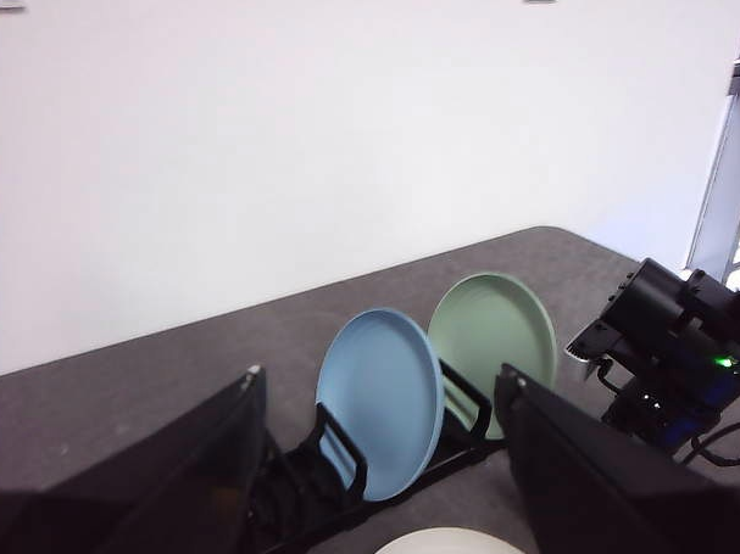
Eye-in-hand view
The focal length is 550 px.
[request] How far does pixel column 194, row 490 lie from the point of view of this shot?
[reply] 3.7 in
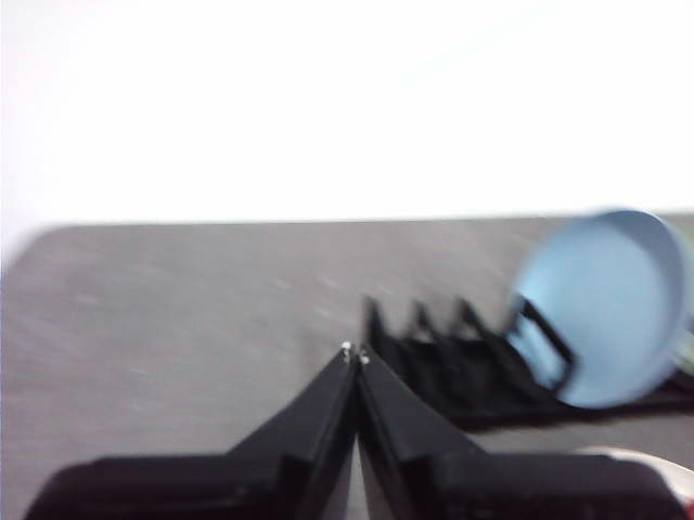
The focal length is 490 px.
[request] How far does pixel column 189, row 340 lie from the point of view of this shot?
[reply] 21.7 in
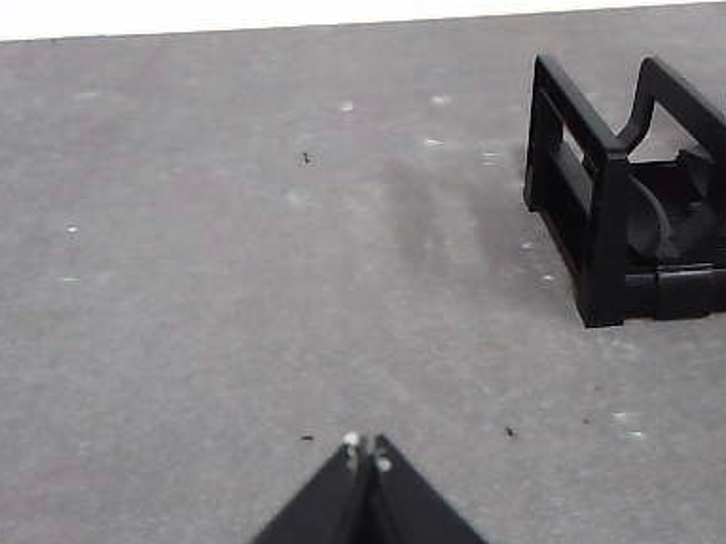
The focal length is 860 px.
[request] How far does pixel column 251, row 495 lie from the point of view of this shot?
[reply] 11.2 in
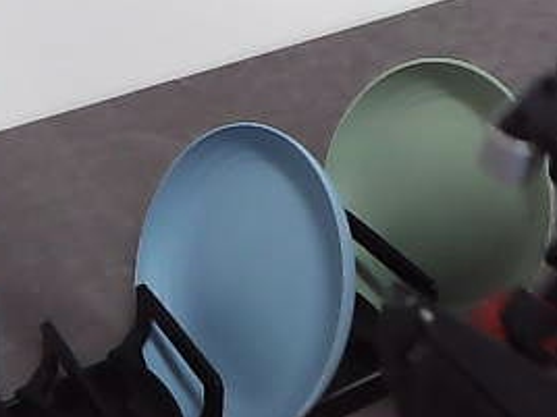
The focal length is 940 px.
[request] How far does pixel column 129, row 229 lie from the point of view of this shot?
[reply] 31.5 in
